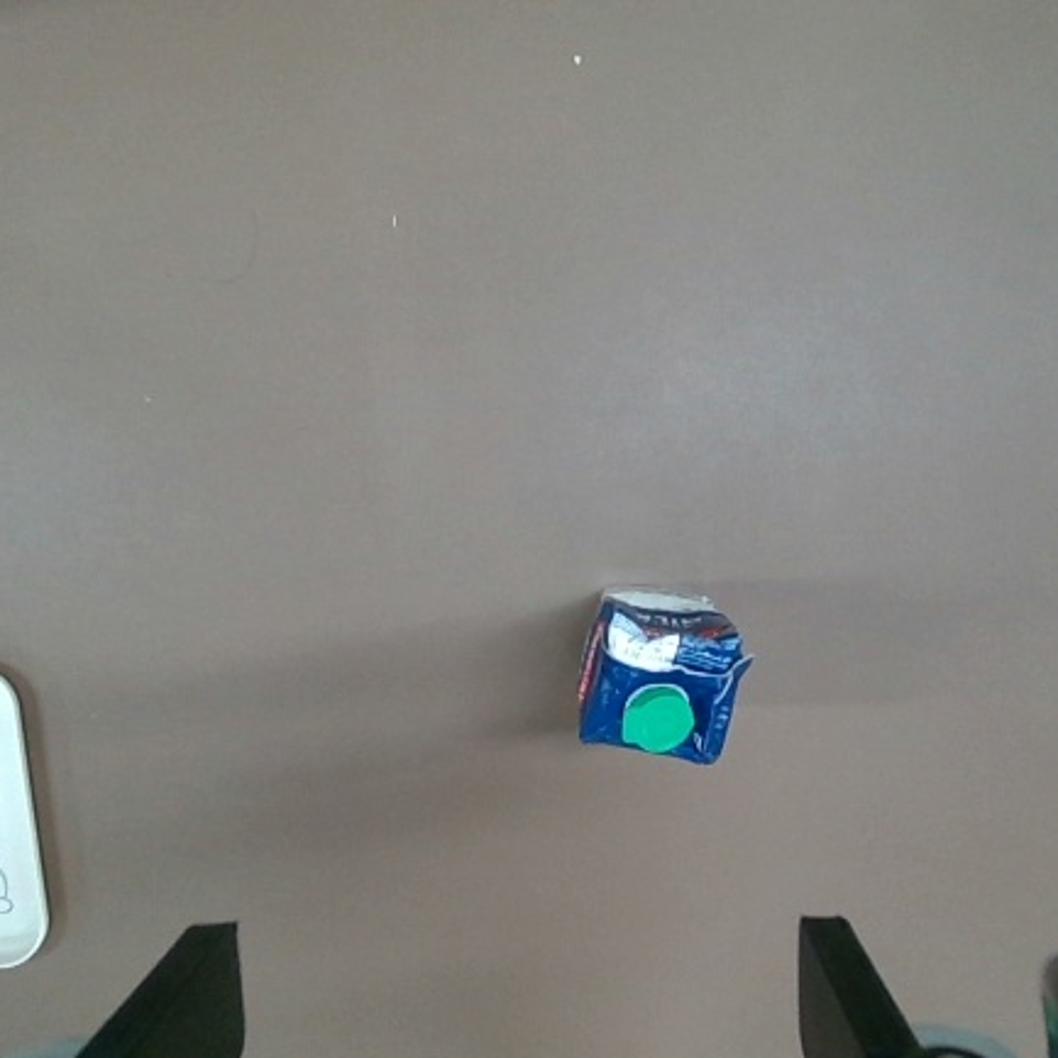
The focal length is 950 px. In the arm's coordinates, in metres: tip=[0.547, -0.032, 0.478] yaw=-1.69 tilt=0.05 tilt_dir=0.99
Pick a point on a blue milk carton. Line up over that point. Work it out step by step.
Blue milk carton: at (665, 660)
Where the gripper would land: (593, 613)
Offset right in the picture ≈ 0.039 m
Offset up in the picture ≈ 0.000 m
Picture right, in the arm's axes = (cos(yaw), sin(yaw)) = (cos(-1.69), sin(-1.69)) = (-0.119, -0.993)
Picture up, in the arm's axes = (-sin(yaw), cos(yaw)) = (0.993, -0.119)
Move = offset right × picture right + offset up × picture up = 0.039 × (-0.119, -0.993) + 0.000 × (0.993, -0.119) = (-0.005, -0.039) m
New position = tip + move = (0.547, -0.032) + (-0.005, -0.039) = (0.542, -0.071) m
Distance to move = √((-0.005)² + (-0.039)²) = 0.039 m
Lined up to begin with (within 0.02 m)? 0.039 ≥ 0.02, so no
